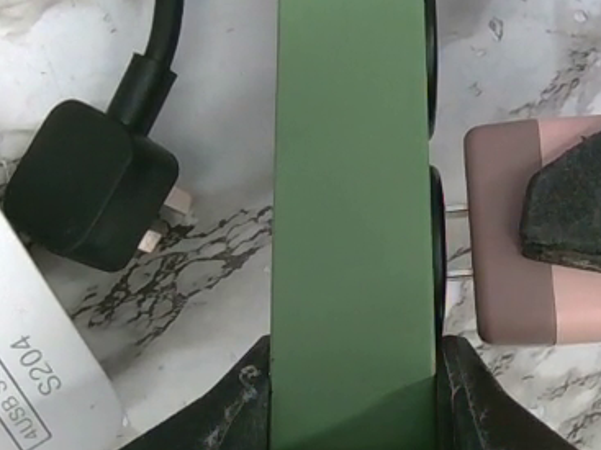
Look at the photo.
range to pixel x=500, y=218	124 mm
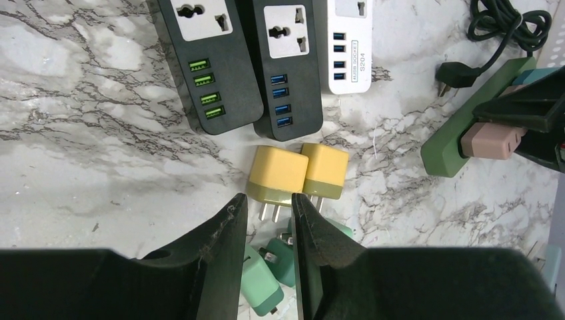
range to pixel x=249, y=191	236 mm
